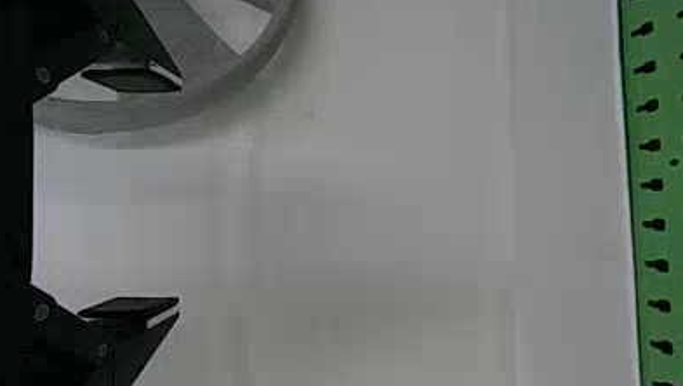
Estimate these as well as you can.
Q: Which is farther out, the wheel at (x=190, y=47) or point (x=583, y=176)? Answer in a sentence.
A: Out of the wheel at (x=190, y=47) and point (x=583, y=176), the one further from the camera is point (x=583, y=176).
